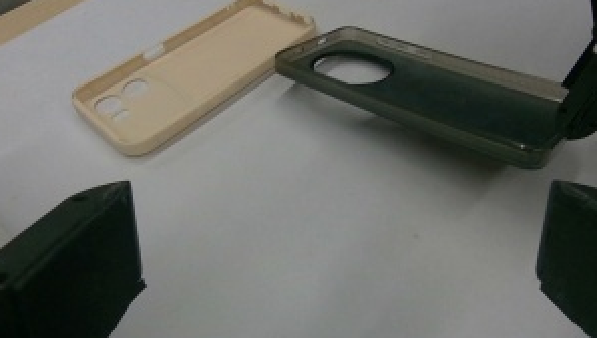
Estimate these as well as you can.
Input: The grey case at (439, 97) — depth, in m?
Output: 0.25 m
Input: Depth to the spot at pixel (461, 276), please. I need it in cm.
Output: 20 cm
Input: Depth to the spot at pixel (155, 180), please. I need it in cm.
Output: 25 cm
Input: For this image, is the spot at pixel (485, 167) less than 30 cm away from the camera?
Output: Yes
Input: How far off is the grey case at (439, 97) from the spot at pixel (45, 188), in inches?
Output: 9 in
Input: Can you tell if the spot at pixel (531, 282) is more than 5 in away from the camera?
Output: Yes
